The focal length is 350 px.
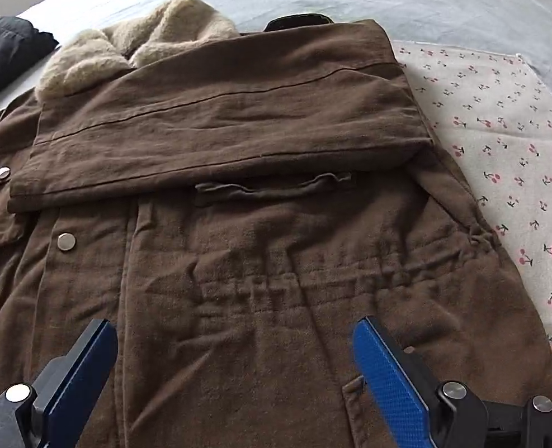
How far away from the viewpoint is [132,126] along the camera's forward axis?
0.286 metres

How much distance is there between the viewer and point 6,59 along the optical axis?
43.4 centimetres

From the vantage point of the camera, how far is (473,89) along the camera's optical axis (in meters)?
0.342

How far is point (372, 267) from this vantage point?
20.5 centimetres

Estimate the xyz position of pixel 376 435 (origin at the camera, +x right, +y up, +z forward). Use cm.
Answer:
(5.4, -10.7, 14.8)

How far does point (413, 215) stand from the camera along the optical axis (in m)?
0.226

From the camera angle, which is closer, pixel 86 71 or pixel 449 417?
pixel 449 417

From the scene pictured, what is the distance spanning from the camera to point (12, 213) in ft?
0.780

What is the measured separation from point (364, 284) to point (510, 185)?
0.594ft

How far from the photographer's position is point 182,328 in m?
0.184

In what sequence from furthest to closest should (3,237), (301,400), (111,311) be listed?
(3,237)
(111,311)
(301,400)

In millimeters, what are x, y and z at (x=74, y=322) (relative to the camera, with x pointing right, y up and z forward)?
(-126, -63, 185)

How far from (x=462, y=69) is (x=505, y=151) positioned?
0.152 m

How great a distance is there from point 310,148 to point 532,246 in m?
0.196

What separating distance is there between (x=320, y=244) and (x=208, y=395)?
0.114 meters

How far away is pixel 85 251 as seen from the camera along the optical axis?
0.722 ft

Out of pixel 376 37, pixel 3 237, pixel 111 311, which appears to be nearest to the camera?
pixel 111 311

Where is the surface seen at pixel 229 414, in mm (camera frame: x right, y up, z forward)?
(-22, -98, 158)

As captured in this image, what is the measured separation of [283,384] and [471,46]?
0.514 metres

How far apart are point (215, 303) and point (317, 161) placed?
11.8 centimetres

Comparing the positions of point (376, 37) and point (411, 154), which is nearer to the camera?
point (411, 154)

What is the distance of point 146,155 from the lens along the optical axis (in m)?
0.259

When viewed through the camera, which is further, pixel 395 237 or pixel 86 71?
pixel 86 71
